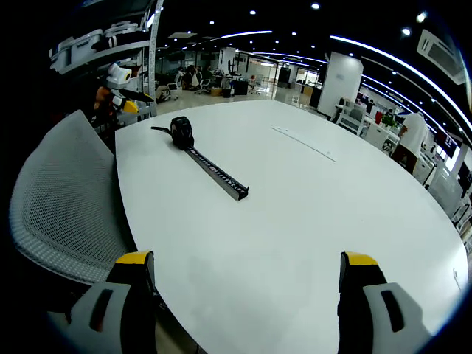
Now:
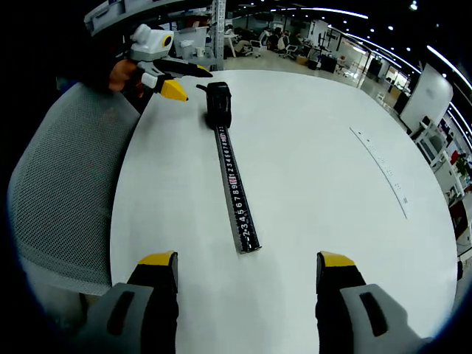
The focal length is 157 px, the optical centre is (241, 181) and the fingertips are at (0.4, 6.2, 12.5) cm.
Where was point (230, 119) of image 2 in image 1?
[193, 141]
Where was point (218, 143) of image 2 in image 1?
[193, 156]
